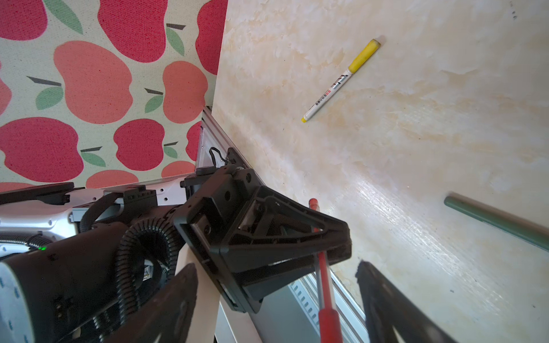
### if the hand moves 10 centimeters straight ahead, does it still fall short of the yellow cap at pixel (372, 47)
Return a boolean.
true

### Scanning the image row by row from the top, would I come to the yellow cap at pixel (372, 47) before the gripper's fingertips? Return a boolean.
true

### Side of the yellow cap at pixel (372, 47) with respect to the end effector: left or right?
right

